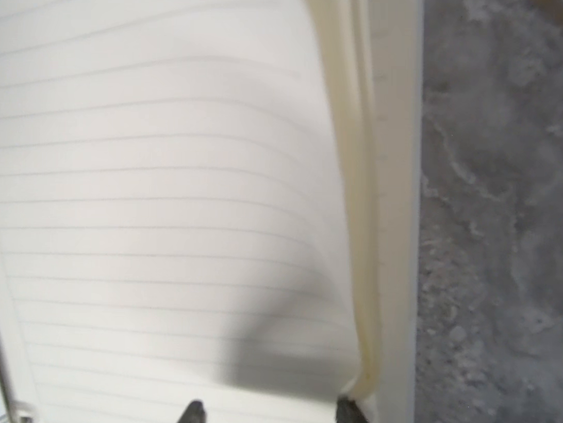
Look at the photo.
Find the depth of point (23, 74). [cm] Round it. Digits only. 9
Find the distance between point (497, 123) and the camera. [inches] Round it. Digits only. 3
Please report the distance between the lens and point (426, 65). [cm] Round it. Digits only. 8
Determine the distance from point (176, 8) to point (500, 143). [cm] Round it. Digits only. 8
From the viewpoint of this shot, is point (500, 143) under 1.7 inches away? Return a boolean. false
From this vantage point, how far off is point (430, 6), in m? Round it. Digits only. 0.08
